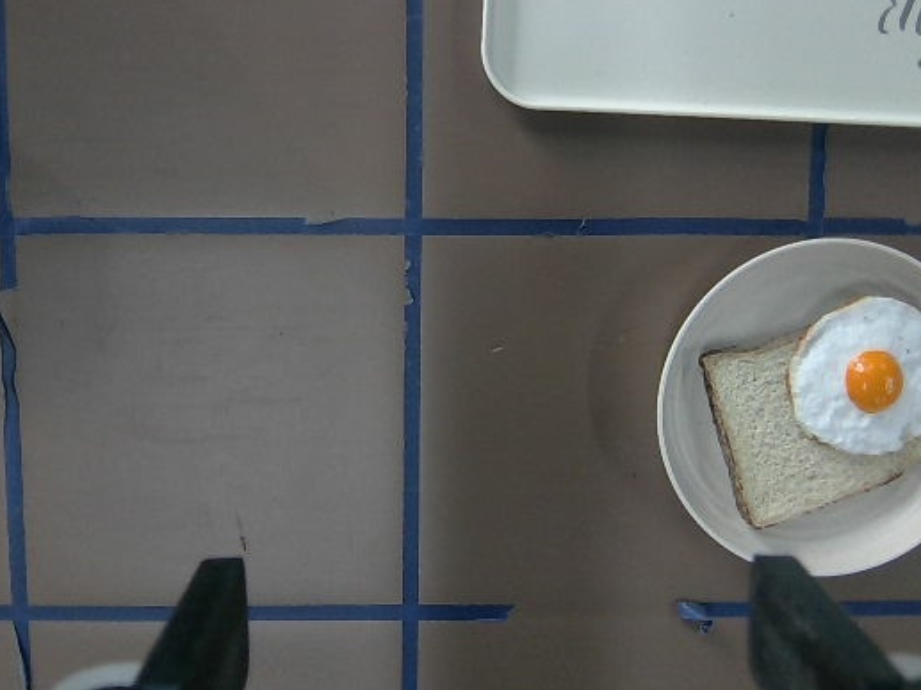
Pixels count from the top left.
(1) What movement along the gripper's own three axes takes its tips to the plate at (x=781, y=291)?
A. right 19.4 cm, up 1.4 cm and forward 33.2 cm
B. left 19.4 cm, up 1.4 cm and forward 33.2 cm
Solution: A
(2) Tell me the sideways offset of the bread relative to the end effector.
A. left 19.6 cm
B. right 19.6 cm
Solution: B
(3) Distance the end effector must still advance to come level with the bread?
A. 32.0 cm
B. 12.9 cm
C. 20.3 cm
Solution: A
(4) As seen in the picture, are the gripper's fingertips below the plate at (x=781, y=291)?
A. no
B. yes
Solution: B
